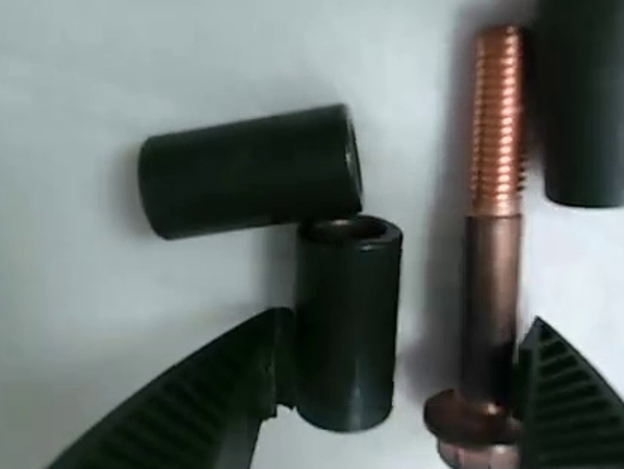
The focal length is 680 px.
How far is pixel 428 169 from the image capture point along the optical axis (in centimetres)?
11.6

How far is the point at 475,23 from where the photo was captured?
4.27 inches

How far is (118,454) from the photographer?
0.094 metres

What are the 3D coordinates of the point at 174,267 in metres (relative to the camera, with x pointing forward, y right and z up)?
(0.126, -0.025, -0.006)

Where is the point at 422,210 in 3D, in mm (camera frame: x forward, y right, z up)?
(118, 19, 4)

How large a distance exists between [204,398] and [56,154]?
0.052 metres

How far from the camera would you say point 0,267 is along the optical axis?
130mm

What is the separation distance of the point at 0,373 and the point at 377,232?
0.081m

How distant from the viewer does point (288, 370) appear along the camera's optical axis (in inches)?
4.75

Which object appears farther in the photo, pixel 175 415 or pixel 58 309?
pixel 58 309

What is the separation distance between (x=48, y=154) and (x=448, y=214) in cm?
7.2

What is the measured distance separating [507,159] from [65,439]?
10.2 centimetres

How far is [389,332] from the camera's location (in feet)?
0.377

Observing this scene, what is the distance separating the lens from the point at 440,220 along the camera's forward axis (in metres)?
0.118

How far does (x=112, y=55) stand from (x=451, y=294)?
72 millimetres

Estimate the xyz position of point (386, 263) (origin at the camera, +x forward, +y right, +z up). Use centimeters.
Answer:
(11.0, 1.2, -0.5)

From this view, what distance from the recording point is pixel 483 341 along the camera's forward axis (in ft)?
0.378

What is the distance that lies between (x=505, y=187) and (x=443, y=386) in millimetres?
41

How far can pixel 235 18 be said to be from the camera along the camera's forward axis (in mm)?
113
